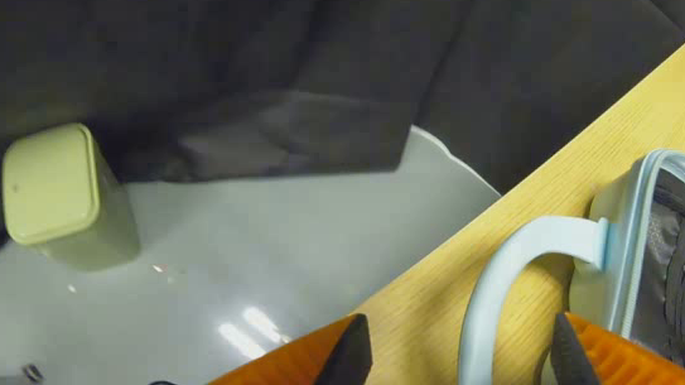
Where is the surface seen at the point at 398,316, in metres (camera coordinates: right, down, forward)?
(0.023, 0.065, 0.178)

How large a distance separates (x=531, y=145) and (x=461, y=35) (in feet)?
1.101

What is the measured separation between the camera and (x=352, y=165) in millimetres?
1000

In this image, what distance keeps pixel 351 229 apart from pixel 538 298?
77.4 centimetres

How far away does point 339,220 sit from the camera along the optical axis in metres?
0.965

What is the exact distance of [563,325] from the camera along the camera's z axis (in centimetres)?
11.7

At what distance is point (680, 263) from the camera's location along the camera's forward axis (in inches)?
7.13

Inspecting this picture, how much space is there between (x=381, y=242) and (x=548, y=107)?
0.521 meters

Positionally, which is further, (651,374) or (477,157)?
(477,157)

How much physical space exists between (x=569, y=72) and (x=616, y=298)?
67.6cm

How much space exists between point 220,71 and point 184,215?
1.426 ft

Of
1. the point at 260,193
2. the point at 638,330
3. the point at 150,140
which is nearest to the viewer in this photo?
the point at 638,330

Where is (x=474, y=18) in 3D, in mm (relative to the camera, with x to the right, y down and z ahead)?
(241, -389, 691)

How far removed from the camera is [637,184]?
0.154m

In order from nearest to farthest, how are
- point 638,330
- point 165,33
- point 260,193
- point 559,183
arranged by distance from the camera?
1. point 638,330
2. point 559,183
3. point 165,33
4. point 260,193

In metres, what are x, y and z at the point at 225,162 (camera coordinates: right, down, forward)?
(-0.263, -0.069, 0.867)

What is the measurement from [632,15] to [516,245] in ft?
2.066

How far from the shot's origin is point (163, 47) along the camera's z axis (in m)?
0.499

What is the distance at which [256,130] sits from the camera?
805 mm

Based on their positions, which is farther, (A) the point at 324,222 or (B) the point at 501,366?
(A) the point at 324,222

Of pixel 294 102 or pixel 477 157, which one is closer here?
pixel 294 102

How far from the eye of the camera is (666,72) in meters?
0.347

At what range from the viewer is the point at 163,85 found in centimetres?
57.6
